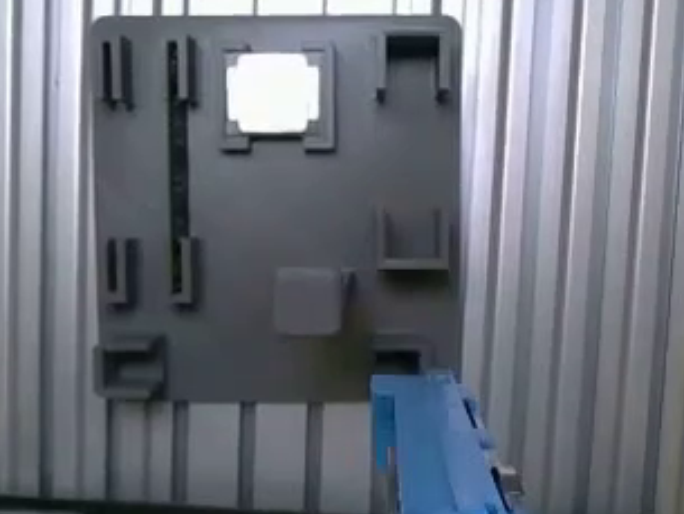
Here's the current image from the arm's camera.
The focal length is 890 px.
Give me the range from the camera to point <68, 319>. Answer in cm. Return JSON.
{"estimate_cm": 51.5}

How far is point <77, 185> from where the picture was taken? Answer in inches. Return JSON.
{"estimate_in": 20.2}

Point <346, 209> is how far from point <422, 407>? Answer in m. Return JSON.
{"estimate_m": 0.299}

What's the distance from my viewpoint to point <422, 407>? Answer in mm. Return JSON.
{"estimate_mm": 212}

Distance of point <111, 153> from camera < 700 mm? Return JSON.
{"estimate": true}

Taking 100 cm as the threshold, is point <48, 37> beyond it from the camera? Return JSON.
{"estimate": false}

